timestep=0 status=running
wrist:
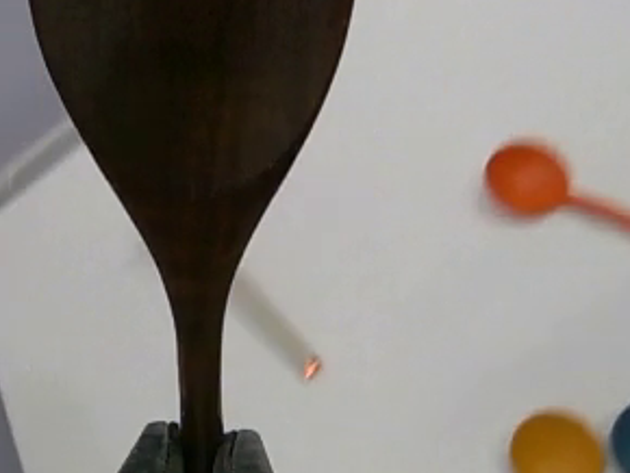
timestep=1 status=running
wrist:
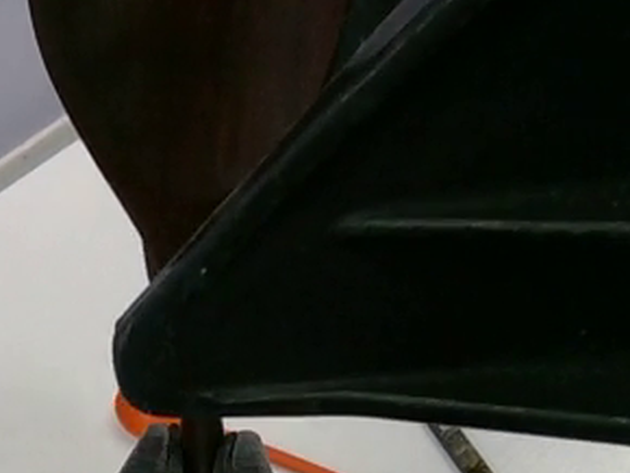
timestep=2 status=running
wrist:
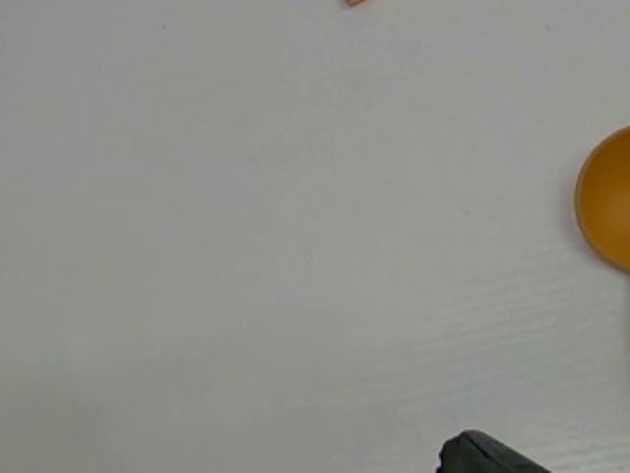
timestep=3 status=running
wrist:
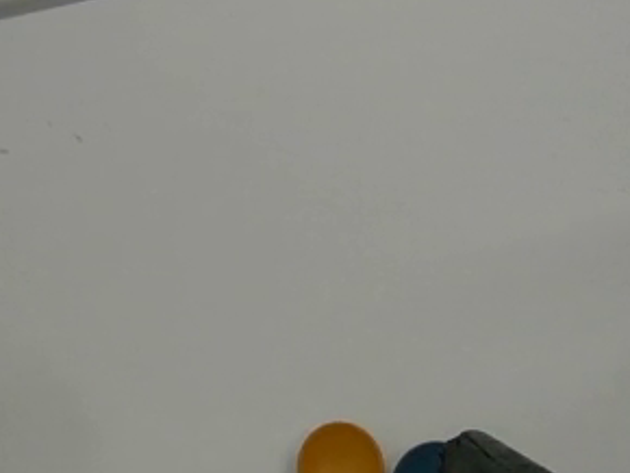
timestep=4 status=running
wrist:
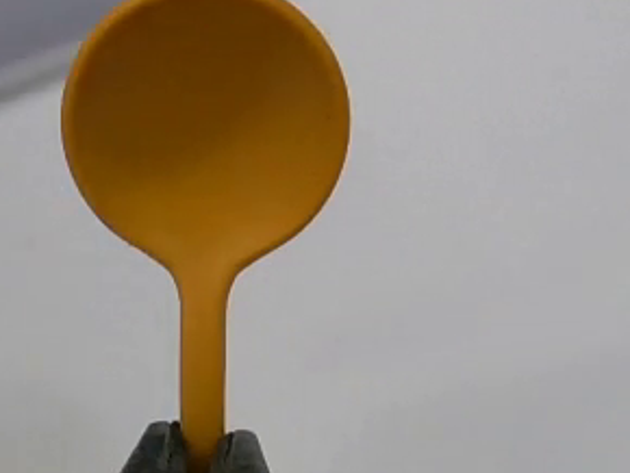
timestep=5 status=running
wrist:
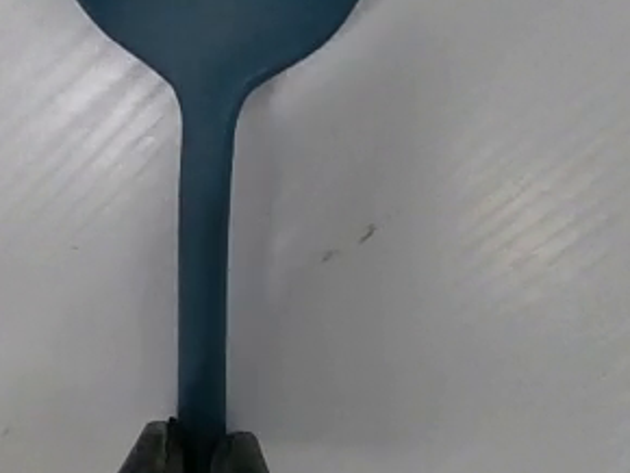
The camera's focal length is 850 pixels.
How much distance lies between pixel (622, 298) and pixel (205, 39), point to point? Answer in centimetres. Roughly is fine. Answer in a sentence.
The distance from pixel (622, 298) to pixel (205, 39) is 8 cm.
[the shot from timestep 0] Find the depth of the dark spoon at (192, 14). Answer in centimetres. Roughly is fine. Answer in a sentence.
Along the camera's viewing axis, the dark spoon at (192, 14) is 10 cm out.
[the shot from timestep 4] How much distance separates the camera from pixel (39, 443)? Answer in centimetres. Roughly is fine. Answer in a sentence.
From where the picture was taken, pixel (39, 443) is about 45 cm away.
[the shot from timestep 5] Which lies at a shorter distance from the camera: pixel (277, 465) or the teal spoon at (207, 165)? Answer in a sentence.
Depth-wise, of pixel (277, 465) and the teal spoon at (207, 165), the nearer is the teal spoon at (207, 165).
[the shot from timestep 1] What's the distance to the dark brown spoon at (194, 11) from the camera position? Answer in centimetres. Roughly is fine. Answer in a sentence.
The camera is separated from the dark brown spoon at (194, 11) by 10 cm.
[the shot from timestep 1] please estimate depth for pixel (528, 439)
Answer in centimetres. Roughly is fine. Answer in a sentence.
The camera's distance to pixel (528, 439) comes out to 46 cm.
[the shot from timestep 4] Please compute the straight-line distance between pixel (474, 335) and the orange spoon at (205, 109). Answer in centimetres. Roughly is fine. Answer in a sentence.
The orange spoon at (205, 109) lies at a distance from pixel (474, 335) of about 33 cm.
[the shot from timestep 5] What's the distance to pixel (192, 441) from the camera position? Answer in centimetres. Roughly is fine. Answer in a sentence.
The camera's distance to pixel (192, 441) comes out to 14 cm.
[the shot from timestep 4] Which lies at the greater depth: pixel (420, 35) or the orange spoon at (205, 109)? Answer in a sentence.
As for pixel (420, 35) and the orange spoon at (205, 109), the farther away is pixel (420, 35).
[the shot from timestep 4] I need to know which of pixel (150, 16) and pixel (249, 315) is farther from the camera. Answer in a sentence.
When pixel (150, 16) and pixel (249, 315) are compared by camera distance, the farther is pixel (249, 315).
